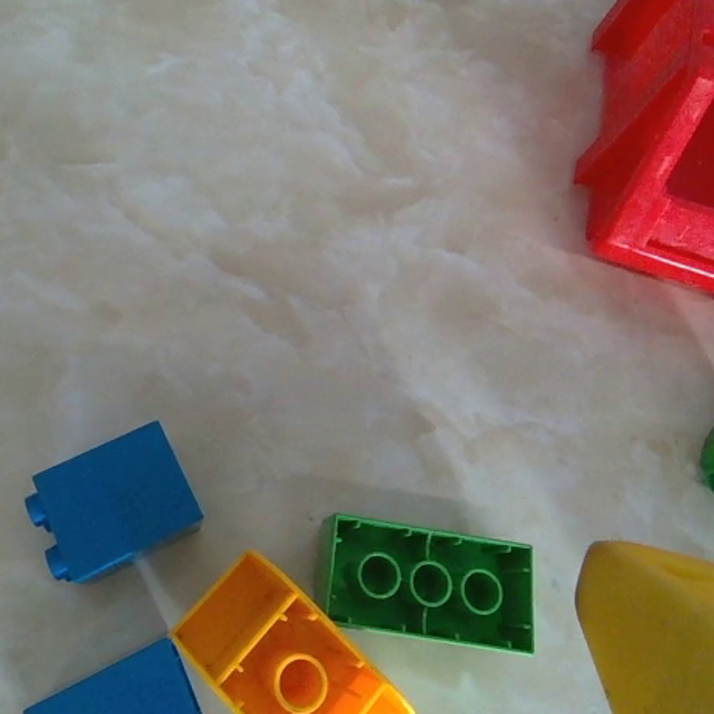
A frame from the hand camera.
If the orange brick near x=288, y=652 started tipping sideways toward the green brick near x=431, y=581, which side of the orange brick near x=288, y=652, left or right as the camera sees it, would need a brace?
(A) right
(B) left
A

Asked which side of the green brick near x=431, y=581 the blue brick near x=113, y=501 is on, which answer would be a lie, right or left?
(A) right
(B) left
A

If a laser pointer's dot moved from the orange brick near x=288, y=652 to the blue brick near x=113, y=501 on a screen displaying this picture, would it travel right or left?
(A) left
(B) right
A

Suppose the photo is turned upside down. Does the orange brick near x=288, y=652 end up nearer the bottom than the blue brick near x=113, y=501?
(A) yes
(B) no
B

